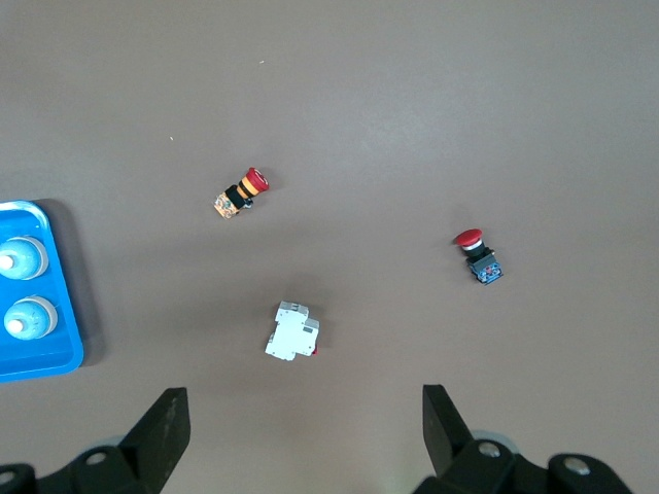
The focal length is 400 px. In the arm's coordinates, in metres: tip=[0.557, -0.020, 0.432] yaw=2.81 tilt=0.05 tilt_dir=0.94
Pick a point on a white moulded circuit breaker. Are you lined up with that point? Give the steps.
White moulded circuit breaker: pixel (293, 337)
Going straight down, the gripper lands at: (326, 240)
Error right in the image: about -0.048 m
Error up in the image: about -0.138 m
Image right, in the arm's axes = (cos(yaw), sin(yaw)) = (cos(2.81), sin(2.81)) = (-0.946, 0.326)
Image up, in the arm's axes = (-sin(yaw), cos(yaw)) = (-0.326, -0.946)
Move = error right * image right + error up * image up = -0.048 * (-0.946, 0.326) + (-0.138) * (-0.326, -0.946) = (0.090, 0.115) m
New position = tip + move = (0.557, -0.020) + (0.090, 0.115) = (0.647, 0.095) m
Length of the move = sqrt(0.090^2 + 0.115^2) = 0.146 m
Lined up (within 0.02 m)? 0.146 >= 0.02, so no
